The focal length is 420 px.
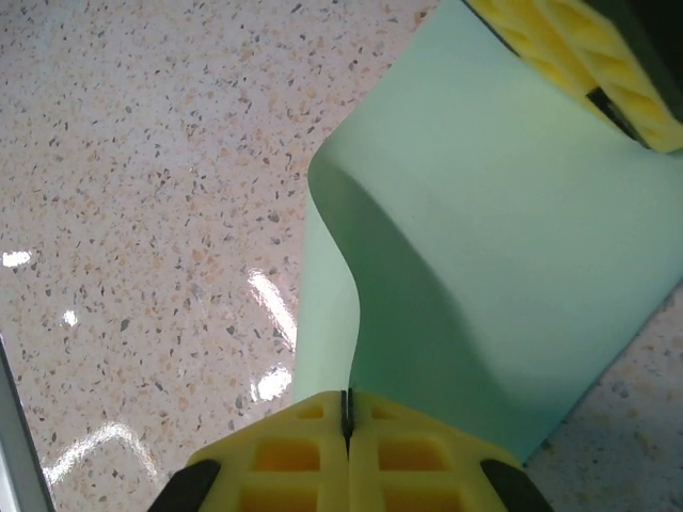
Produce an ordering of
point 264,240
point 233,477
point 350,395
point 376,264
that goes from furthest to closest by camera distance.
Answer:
1. point 264,240
2. point 376,264
3. point 350,395
4. point 233,477

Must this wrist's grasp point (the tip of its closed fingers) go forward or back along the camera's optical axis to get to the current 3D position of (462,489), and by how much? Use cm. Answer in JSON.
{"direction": "back", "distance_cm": 3.6}

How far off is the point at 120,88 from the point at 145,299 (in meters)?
0.095

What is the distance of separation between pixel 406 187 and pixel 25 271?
0.570 ft

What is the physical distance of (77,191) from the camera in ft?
0.587

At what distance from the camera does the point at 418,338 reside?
0.353ft

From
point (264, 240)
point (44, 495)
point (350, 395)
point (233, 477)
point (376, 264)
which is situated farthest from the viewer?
point (44, 495)

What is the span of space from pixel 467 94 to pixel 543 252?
50 mm

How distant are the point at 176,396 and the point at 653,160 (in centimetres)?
15.5

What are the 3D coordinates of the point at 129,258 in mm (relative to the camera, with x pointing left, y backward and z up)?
(83, -161, 1)

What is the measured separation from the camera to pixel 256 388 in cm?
13.1

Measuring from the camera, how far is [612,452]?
94mm

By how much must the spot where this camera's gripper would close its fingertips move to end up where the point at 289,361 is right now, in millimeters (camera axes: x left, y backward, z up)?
(18, -35, 4)

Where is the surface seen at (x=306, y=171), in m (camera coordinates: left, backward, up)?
(0.012, -0.136, 0.029)

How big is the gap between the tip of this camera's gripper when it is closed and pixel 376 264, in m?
0.041

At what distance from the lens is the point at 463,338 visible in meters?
0.107

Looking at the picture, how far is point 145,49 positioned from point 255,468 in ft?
0.592

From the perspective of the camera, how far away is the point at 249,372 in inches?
5.23

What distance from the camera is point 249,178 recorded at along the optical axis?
0.145 meters

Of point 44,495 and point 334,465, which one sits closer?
point 334,465

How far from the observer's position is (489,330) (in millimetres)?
106

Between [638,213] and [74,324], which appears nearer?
[638,213]

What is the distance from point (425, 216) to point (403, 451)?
66 millimetres

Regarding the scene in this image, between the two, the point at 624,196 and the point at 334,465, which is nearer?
the point at 334,465

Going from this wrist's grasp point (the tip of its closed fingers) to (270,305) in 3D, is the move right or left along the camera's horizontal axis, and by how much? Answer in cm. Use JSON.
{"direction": "left", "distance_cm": 2.5}

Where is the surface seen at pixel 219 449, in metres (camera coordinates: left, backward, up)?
(0.020, -0.066, -0.030)

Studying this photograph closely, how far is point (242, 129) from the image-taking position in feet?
0.490
